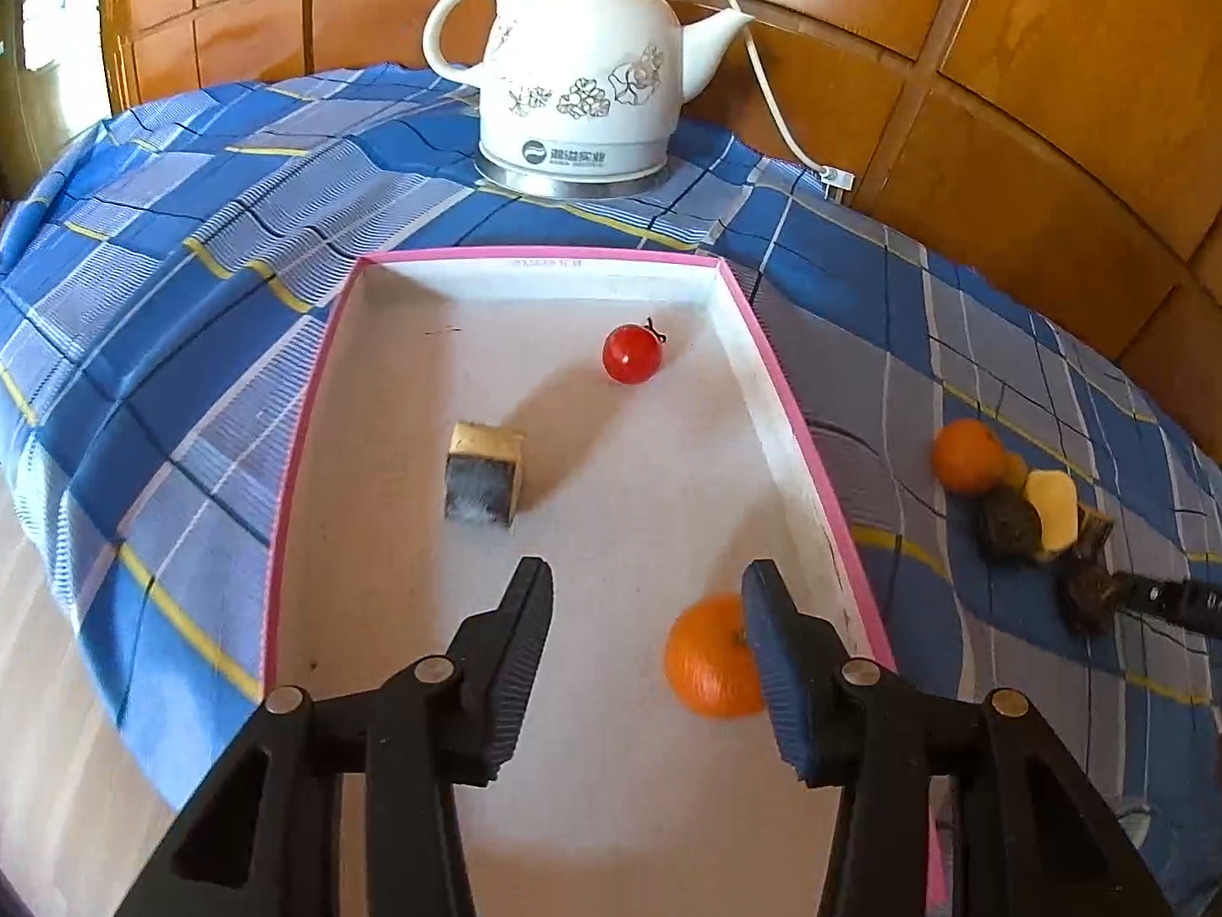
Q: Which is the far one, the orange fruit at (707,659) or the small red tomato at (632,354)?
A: The small red tomato.
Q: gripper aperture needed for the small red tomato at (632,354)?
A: About 2.8 centimeters.
